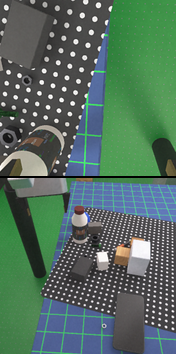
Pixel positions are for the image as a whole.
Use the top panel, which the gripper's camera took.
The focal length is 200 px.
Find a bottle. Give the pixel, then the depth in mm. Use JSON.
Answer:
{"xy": [34, 165], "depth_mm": 206}

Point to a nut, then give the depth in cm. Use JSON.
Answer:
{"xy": [24, 81], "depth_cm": 27.8}

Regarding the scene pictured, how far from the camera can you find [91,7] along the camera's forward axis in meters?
0.250

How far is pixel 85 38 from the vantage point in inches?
10.17

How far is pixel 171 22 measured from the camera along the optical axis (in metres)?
0.817

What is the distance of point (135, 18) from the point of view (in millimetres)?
833

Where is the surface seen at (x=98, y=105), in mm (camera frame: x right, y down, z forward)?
(15, 24, 274)

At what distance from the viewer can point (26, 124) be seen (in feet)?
0.969

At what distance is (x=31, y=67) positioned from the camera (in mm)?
249

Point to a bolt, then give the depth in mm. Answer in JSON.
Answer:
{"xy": [2, 113], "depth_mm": 285}

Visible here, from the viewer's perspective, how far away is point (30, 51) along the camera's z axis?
0.242 metres

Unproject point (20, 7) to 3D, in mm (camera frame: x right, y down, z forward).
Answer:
(-75, -89, 234)

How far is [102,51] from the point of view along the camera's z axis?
0.850 ft

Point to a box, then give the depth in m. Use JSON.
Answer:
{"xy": [25, 35], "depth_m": 0.239}
